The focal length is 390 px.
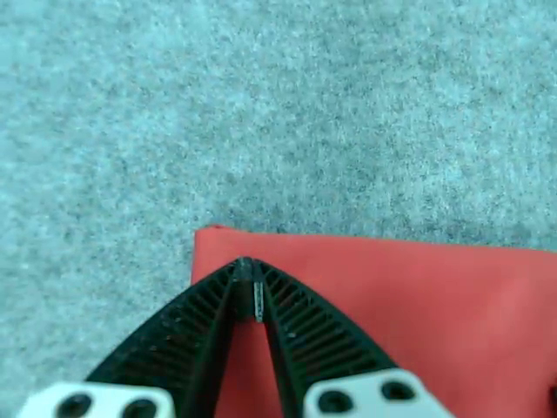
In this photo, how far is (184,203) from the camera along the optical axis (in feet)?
0.455

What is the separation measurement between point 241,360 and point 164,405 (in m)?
0.054

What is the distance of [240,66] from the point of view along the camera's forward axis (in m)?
0.150

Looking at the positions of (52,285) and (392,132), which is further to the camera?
(392,132)

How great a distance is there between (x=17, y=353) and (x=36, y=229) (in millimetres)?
38

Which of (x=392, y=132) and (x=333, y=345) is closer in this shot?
(x=333, y=345)

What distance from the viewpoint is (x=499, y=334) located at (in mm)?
136

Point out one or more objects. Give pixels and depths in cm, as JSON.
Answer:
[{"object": "red shirt", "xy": [401, 306], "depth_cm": 13.4}]

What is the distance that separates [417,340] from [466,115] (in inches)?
3.86

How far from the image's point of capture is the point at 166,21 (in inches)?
5.76

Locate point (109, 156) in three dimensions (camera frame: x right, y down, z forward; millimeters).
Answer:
(-54, -16, 136)

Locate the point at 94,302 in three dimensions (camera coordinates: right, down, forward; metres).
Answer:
(-0.056, 0.031, 0.127)

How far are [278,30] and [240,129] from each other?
0.043 m

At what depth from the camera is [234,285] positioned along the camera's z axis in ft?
0.383

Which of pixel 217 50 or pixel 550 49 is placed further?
pixel 550 49

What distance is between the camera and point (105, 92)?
5.45 inches

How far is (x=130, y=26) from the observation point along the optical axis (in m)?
0.143

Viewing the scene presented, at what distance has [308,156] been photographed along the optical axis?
152mm
